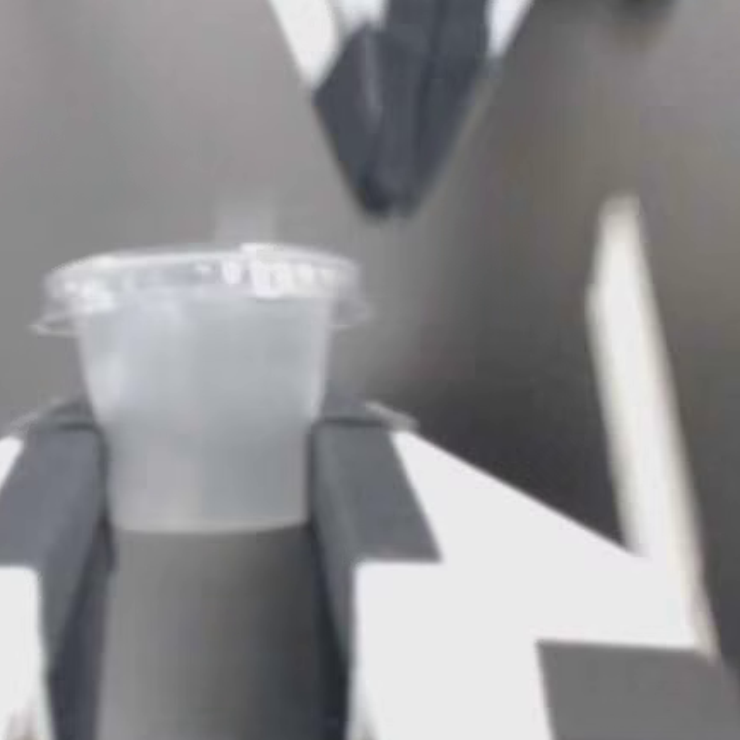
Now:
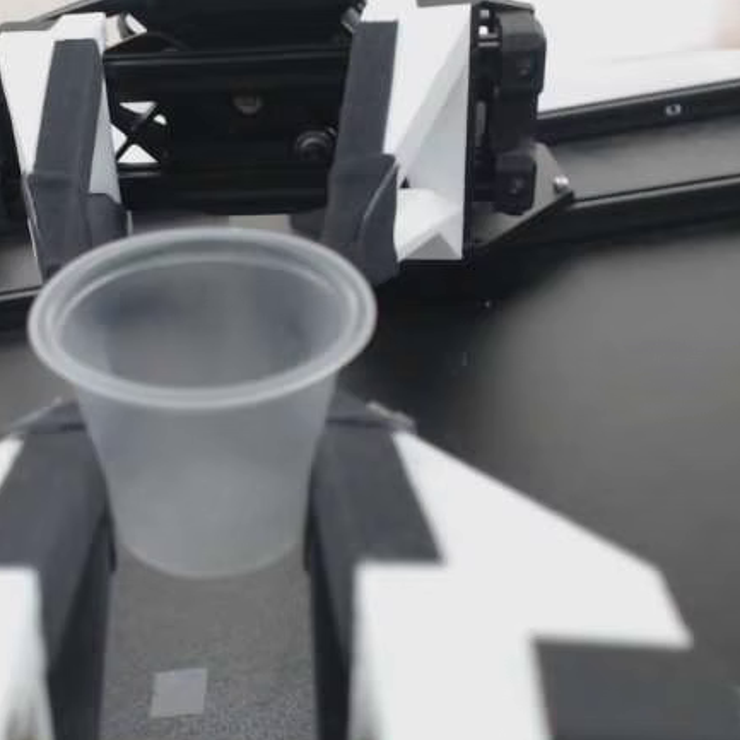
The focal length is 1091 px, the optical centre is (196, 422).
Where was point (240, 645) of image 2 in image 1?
[312, 199]
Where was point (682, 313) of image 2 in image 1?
out of view
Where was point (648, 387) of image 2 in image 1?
out of view
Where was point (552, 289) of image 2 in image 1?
out of view
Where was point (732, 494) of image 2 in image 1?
out of view
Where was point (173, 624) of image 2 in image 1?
[235, 178]
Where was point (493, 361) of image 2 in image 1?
out of view
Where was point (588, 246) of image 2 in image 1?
out of view
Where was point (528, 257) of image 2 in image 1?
out of view
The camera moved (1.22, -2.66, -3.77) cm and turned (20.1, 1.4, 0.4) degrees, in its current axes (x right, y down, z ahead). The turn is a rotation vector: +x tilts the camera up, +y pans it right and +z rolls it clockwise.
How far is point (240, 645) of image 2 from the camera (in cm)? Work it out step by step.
In image 1: (312, 199)
Lens distortion: small
Without the rotation = (312, 199) rotated by (-20.1, -1.4, -0.4) degrees = (284, 585)
Parallax in y = 585 − 645 = -60 px
Pixels from centre = 585 − 422 = 163 px
Depth = (focal length × move down − pixels from centre × move ahead) / parallax = (1091 × (-2.66) − 163 × (-3.77)) / (-60) = (-2902.06 − (-614.51)) / (-60) = -2287.55 / (-60) = 38.1 cm
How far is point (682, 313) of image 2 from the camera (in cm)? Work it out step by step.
In image 1: out of view, so can't triangulate
Estimated depth ≈ 52.9 cm
